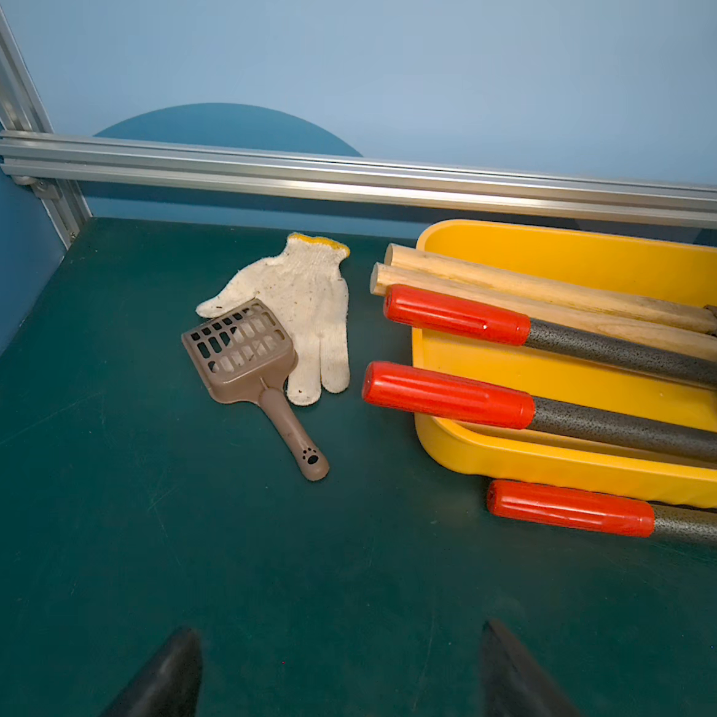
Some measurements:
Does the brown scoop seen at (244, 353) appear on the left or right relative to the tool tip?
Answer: For the brown scoop seen at (244, 353), it's left.
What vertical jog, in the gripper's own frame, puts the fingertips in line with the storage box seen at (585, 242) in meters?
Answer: Roughly 0.034 meters up.
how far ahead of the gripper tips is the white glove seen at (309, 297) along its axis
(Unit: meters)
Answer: Approx. 0.355 meters.
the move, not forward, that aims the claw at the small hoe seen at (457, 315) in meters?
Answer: You'd go 0.087 meters right and 0.003 meters up.
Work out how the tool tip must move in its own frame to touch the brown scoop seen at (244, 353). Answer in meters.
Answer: Move the gripper 0.079 meters left, 0.042 meters down and 0.273 meters forward.
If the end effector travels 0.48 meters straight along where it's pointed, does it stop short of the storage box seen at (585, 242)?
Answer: No
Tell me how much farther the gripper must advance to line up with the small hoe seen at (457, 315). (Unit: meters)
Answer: The small hoe seen at (457, 315): 0.226 meters.
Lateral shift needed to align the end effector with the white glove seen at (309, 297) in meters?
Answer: Looks like 0.027 meters left.
